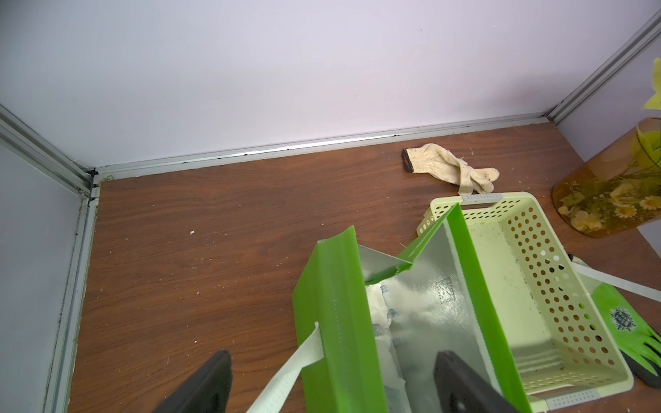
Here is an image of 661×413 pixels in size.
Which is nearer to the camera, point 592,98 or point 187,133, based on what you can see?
point 187,133

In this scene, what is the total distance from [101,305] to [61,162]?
0.26 m

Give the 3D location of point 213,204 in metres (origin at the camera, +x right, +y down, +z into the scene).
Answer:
(-0.230, -0.034, 0.453)

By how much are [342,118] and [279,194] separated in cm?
21.7

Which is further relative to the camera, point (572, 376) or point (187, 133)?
point (187, 133)

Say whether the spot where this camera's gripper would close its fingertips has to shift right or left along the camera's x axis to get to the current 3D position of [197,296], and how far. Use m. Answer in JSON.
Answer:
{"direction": "left", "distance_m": 0.219}

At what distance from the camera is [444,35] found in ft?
1.34

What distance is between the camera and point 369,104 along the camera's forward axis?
50.2cm

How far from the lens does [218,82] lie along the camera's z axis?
1.291 ft

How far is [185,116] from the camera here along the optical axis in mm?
433

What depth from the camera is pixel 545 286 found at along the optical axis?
41.1cm

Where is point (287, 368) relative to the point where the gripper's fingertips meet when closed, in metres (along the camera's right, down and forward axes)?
(-0.032, 0.048, 0.073)

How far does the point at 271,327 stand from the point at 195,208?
0.849 ft

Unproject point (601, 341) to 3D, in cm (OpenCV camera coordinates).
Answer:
(40.5, 16.3, 34.3)

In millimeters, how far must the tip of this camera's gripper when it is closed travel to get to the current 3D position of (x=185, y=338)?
361

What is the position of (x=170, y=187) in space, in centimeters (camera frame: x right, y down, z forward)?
(-31.8, -6.8, 46.1)

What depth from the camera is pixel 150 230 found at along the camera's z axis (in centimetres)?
42.2

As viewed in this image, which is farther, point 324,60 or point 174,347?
point 324,60

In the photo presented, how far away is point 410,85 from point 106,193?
637mm

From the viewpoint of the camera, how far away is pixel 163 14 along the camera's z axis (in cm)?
30.5

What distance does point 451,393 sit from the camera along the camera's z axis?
7.4cm

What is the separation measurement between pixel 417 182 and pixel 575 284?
1.002 ft

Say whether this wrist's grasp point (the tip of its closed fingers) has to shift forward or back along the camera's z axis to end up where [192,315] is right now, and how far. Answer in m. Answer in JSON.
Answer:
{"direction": "forward", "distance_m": 0.274}

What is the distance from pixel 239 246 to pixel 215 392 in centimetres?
36.6

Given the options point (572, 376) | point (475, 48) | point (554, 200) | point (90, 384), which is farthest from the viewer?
point (554, 200)

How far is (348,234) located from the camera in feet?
0.58

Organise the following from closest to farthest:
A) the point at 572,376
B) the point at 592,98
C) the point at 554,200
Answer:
the point at 572,376 < the point at 554,200 < the point at 592,98
